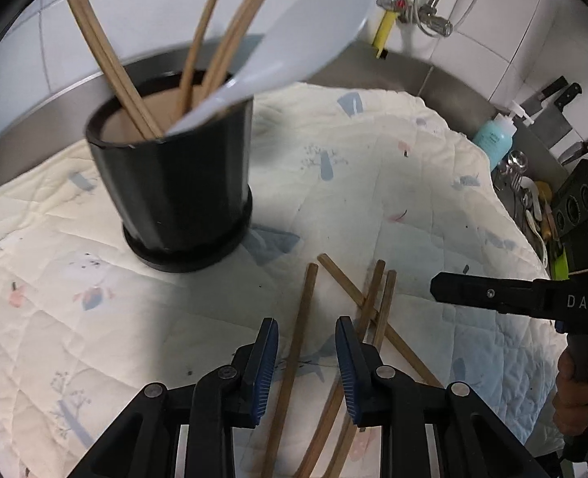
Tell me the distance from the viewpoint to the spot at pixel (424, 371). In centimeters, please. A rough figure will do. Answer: ~15 centimeters.
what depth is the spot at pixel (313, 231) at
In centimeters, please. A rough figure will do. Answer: ~21 centimeters.
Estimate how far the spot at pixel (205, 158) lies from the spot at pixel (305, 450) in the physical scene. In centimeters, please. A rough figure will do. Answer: ~18 centimeters.
